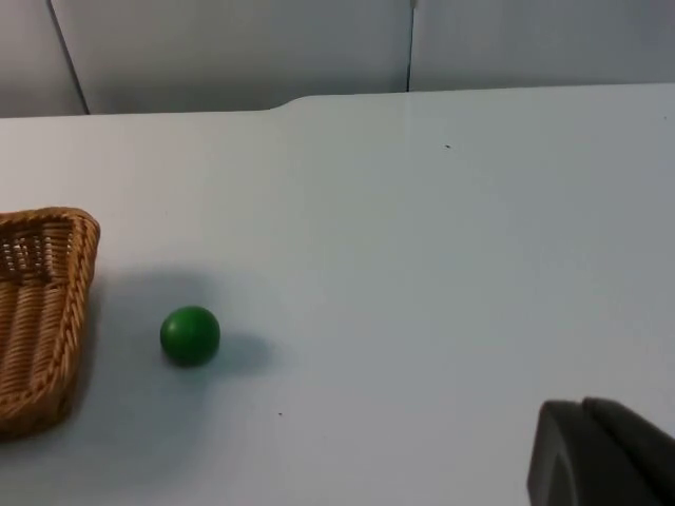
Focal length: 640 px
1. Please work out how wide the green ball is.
about 4.3 centimetres
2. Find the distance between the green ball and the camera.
about 46.6 centimetres
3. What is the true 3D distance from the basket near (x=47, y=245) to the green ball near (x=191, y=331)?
about 15.2 centimetres
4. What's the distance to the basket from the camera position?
about 52.0 centimetres
